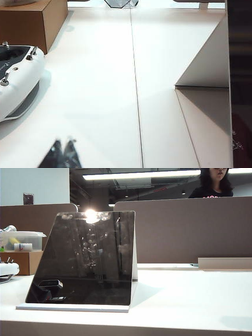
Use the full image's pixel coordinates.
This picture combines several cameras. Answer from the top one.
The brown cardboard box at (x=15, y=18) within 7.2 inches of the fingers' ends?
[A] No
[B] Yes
A
